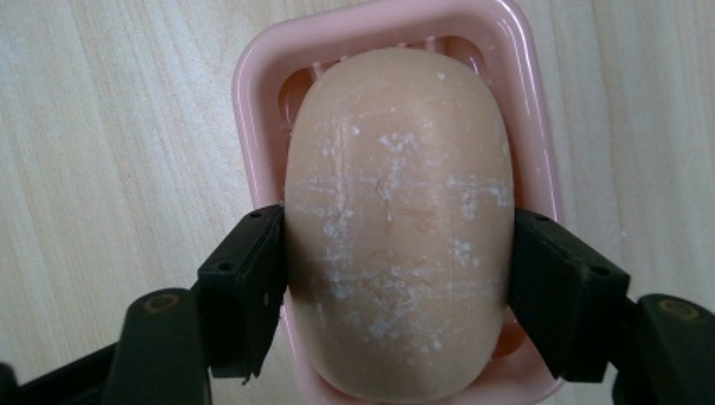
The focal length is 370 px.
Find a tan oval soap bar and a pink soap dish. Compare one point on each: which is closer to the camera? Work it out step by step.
Tan oval soap bar: at (400, 189), depth ≈ 7.4 cm
Pink soap dish: at (473, 29), depth ≈ 10.1 cm
Compare the depths: 7.4 < 10.1
Answer: tan oval soap bar
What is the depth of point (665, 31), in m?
0.12
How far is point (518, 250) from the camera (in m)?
0.09
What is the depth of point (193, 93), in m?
0.14
